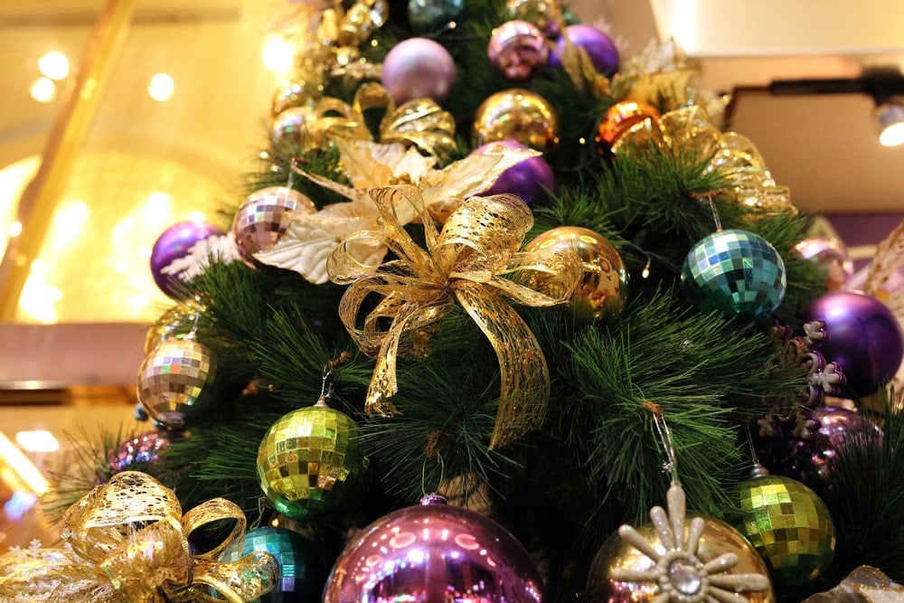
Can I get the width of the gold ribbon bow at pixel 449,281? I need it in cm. Just about 17.6 cm.
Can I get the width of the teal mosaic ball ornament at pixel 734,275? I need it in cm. Just about 8.2 cm.
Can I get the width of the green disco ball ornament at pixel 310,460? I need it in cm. Just about 8.5 cm.
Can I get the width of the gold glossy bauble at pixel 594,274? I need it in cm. Just about 8.1 cm.
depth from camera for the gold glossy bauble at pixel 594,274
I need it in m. 0.707 m or so.
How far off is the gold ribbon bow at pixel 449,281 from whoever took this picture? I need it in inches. It's 26.1 in away.
